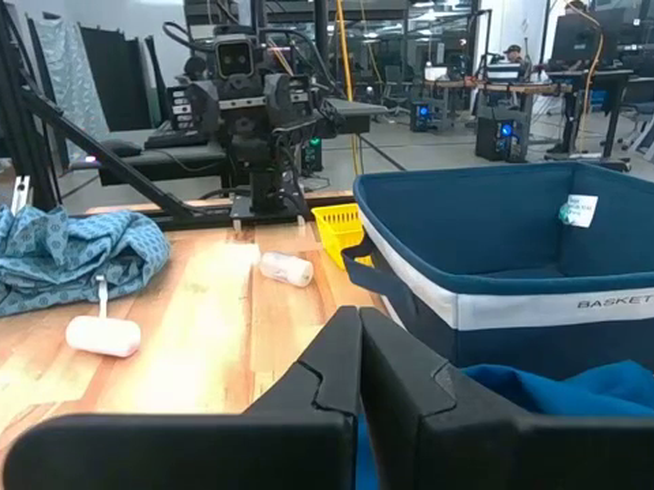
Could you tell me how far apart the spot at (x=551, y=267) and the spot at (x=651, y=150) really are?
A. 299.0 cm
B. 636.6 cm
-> A. 299.0 cm
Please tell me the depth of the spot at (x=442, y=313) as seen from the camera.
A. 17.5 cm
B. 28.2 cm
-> B. 28.2 cm
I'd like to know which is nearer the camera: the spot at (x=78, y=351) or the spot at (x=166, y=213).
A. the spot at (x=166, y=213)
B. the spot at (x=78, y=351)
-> B. the spot at (x=78, y=351)
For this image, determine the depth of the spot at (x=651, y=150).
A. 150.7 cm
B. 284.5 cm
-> B. 284.5 cm
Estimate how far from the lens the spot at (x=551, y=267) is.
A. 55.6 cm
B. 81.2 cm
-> A. 55.6 cm
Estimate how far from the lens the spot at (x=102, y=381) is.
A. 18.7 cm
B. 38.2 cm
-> B. 38.2 cm
